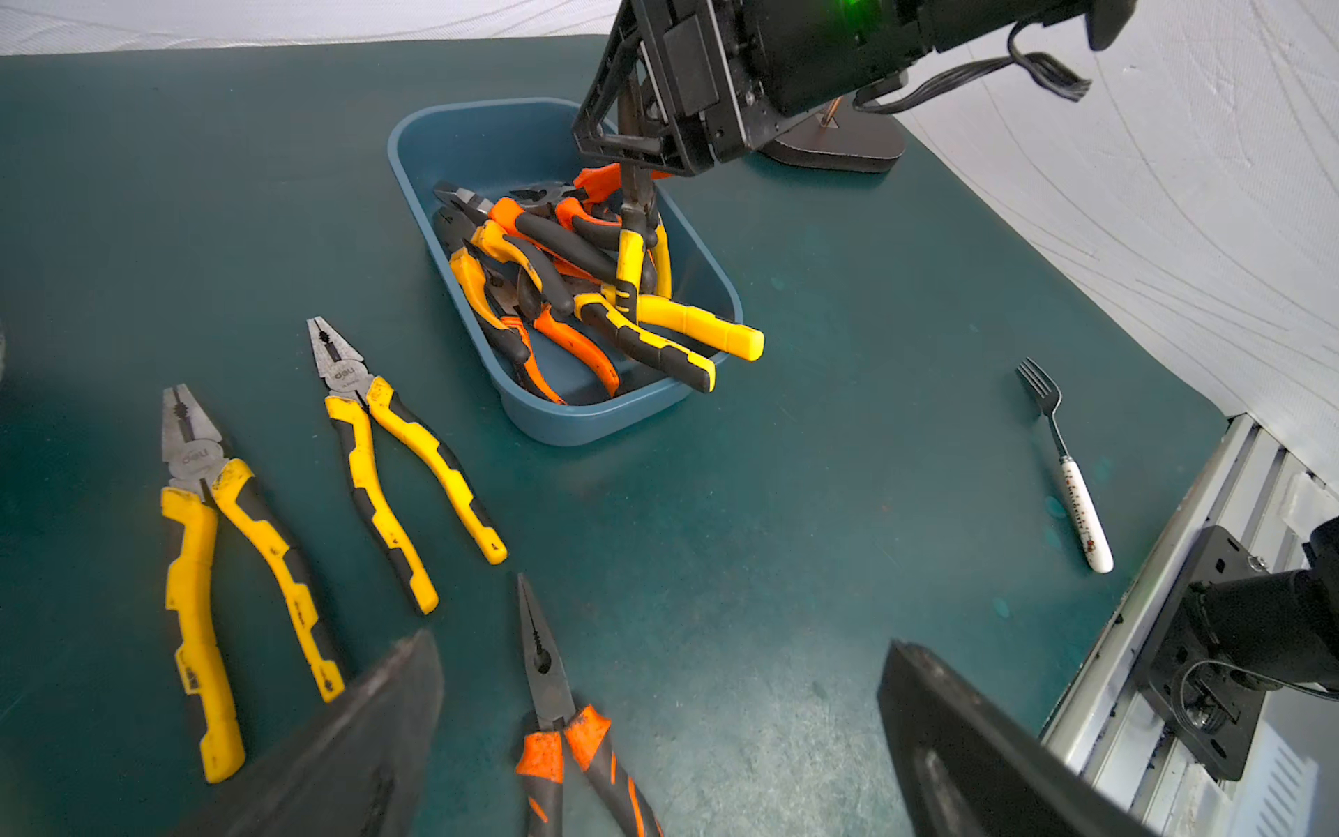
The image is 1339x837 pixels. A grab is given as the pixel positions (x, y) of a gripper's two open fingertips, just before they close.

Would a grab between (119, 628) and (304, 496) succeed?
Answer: Yes

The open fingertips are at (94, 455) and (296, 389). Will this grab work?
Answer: No

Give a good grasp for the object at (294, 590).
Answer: [[145, 589], [313, 507]]

